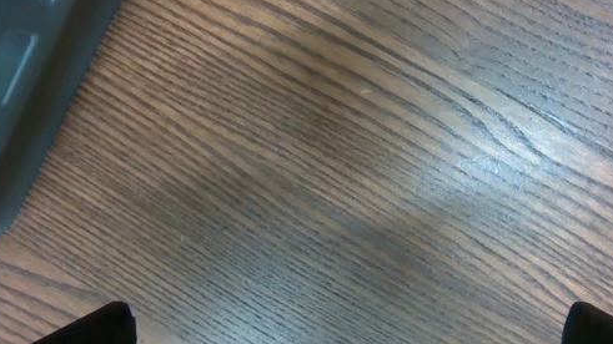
Query: Find the distance between the spot at (392, 168) and the camera. Give it in cm.
Result: 16.6 cm
Query: How far apart are the spot at (353, 148) and the spot at (392, 168) in real space, point to point? Give it in cm.
Result: 1.8 cm
Query: I want to know how far the spot at (558, 133) is from the camera. Give it in cm.
Result: 15.2 cm
Query: I'd like to know the distance between the spot at (460, 67) and the spot at (235, 244). Give it in cm.
Result: 12.0 cm
Query: Depth to the spot at (311, 200), please. Give it in cm.
Result: 17.3 cm
Query: Find the distance between the spot at (235, 244) and the camera. Give it in cm.
Result: 18.1 cm
Query: What's the distance from my viewpoint to the spot at (157, 279)? Give it in cm.
Result: 18.9 cm
Query: Compute the depth of the spot at (460, 67) in camera coordinates. Give it in cm.
Result: 15.7 cm
